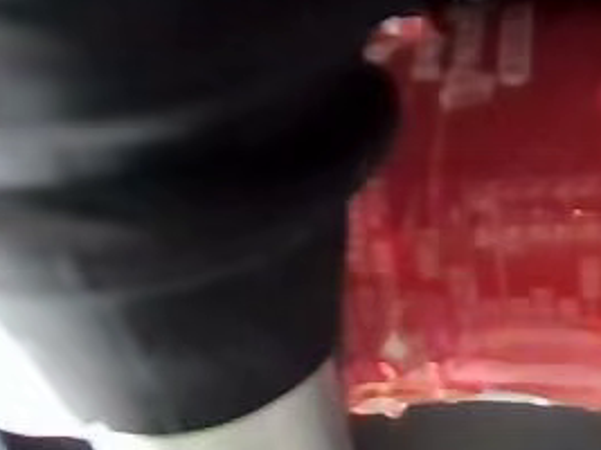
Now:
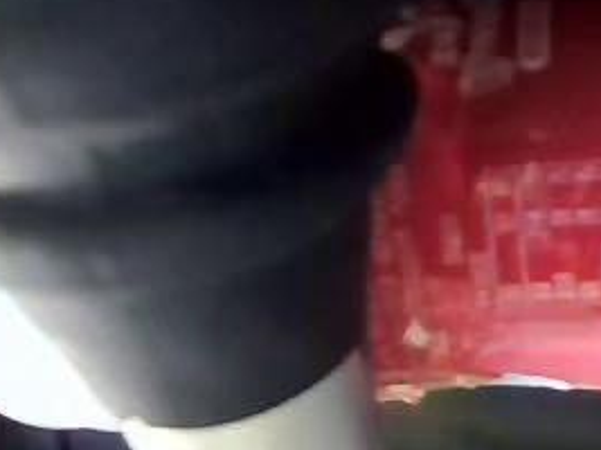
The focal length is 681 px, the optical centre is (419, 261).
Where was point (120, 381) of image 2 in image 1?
on the gripper
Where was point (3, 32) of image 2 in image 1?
on the gripper
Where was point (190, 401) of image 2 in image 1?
on the gripper
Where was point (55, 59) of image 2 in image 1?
on the gripper
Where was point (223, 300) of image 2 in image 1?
on the gripper
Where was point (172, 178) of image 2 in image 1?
on the gripper
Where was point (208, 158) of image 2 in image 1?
on the gripper
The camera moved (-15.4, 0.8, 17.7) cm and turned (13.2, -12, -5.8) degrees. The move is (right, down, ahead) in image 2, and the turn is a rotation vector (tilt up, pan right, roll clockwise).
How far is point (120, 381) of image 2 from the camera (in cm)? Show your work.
In image 1: it moves with the camera, so can't triangulate
Estimated depth ≈ 6.7 cm
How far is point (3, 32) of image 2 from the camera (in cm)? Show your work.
In image 1: it moves with the camera, so can't triangulate
Estimated depth ≈ 4.6 cm
